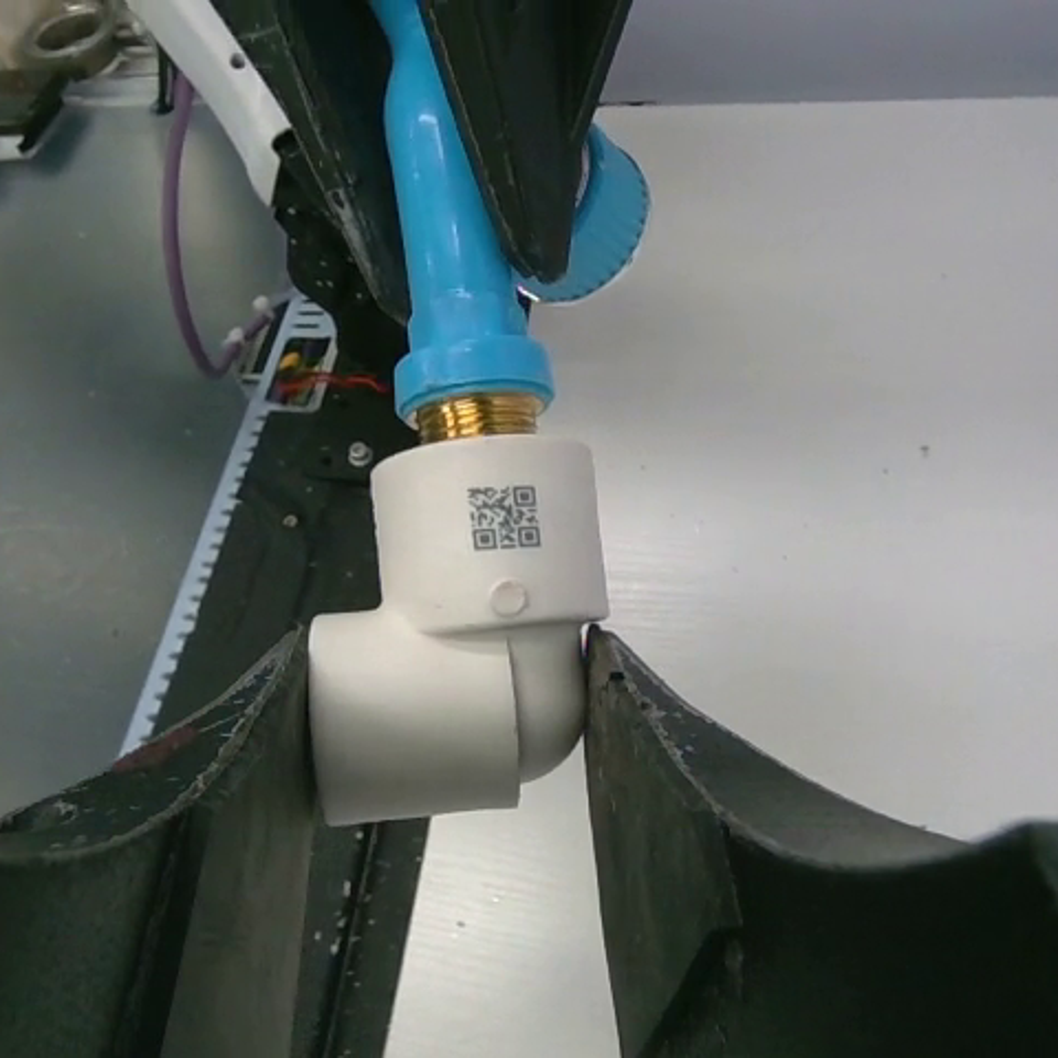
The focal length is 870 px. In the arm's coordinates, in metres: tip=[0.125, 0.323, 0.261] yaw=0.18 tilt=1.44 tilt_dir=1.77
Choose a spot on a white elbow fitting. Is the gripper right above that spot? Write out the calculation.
White elbow fitting: at (450, 688)
Going straight down, the gripper lands at: (461, 653)
Error right in the picture ≈ 0.001 m
Error up in the picture ≈ -0.013 m
Picture right, in the arm's axes = (cos(yaw), sin(yaw)) = (cos(0.18), sin(0.18)) = (0.984, 0.179)
Picture up, in the arm's axes = (-sin(yaw), cos(yaw)) = (-0.179, 0.984)
Move = error right × picture right + error up × picture up = 0.001 × (0.984, 0.179) + (-0.013) × (-0.179, 0.984) = (0.003, -0.013) m
New position = tip + move = (0.125, 0.323) + (0.003, -0.013) = (0.128, 0.310) m
Length of the move = √(0.003² + (-0.013)²) = 0.013 m
Lined up (within 0.02 m)? 0.013 < 0.02, so yes
